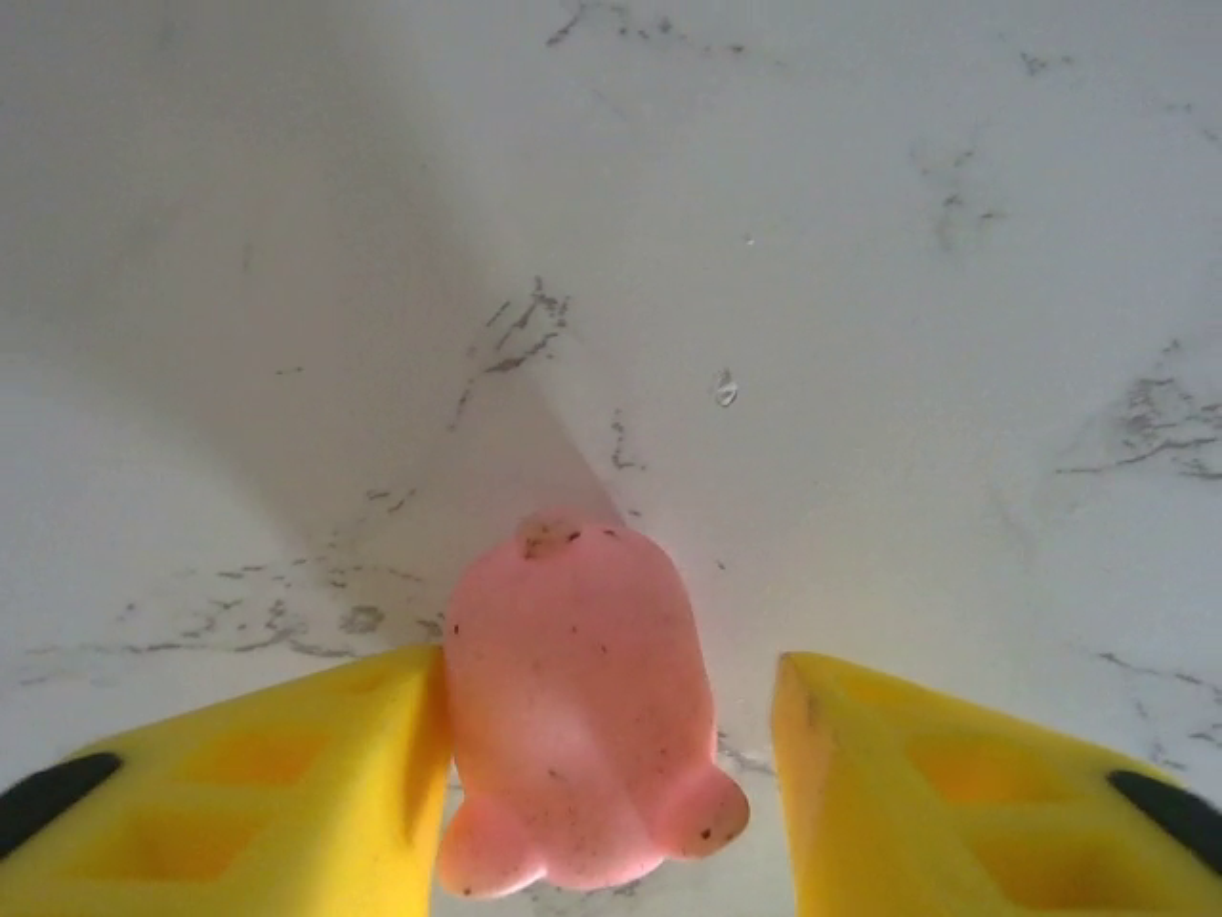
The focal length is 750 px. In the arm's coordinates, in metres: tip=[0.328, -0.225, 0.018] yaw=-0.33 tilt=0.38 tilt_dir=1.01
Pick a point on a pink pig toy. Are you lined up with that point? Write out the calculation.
Pink pig toy: at (573, 707)
Where the gripper would land: (616, 688)
Error right in the image ≈ -0.006 m
Error up in the image ≈ 0.004 m
Image right, in the arm's axes = (cos(yaw), sin(yaw)) = (cos(-0.33), sin(-0.33)) = (0.946, -0.324)
Image up, in the arm's axes = (-sin(yaw), cos(yaw)) = (0.324, 0.946)
Move = error right × image right + error up × image up = -0.006 × (0.946, -0.324) + 0.004 × (0.324, 0.946) = (-0.004, 0.006) m
Target = tip + move = (0.328, -0.225) + (-0.004, 0.006) = (0.324, -0.219) m
Distance to move = √((-0.004)² + 0.006²) = 0.007 m
Lined up (within 0.02 m)? 0.007 < 0.02, so yes
